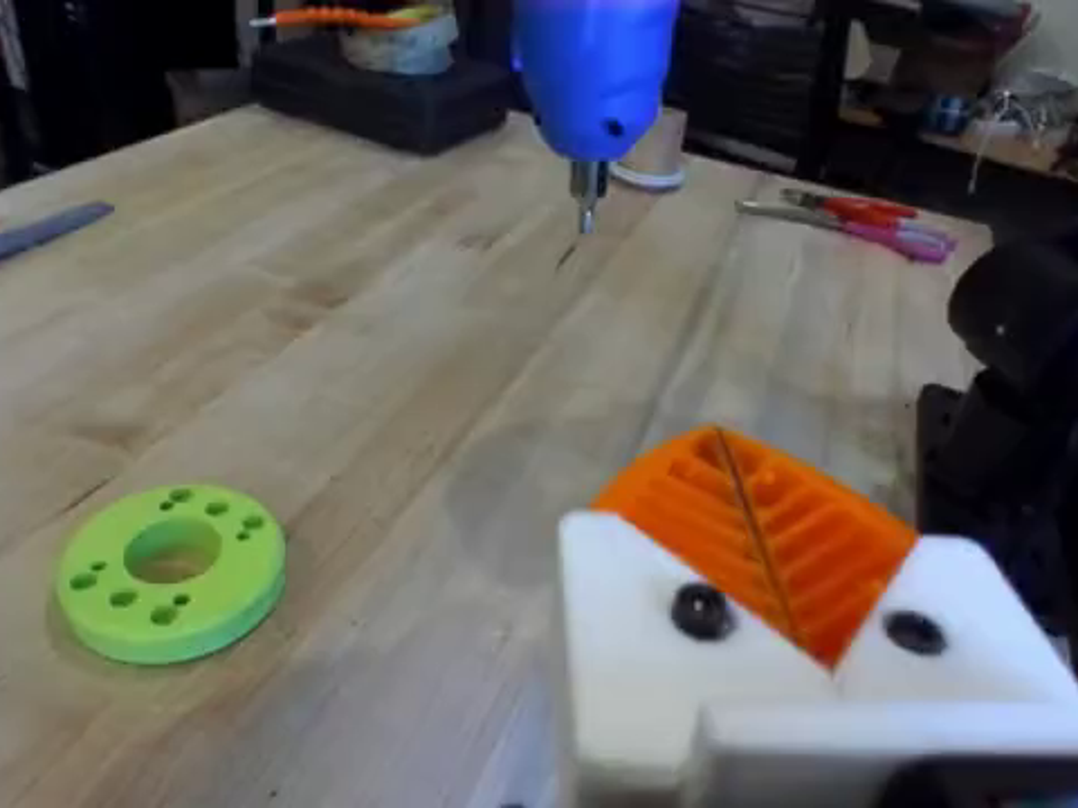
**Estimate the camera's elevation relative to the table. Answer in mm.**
282

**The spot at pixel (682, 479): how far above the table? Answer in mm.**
207

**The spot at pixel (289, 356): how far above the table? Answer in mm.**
0

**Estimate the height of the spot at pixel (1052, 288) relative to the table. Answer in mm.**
139

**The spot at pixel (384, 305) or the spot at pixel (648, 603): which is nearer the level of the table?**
spot at pixel (384, 305)

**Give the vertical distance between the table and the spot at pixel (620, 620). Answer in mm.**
215

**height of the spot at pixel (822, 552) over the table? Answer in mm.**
211

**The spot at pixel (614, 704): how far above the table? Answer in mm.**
217

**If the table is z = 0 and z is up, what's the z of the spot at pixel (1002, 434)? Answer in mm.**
58

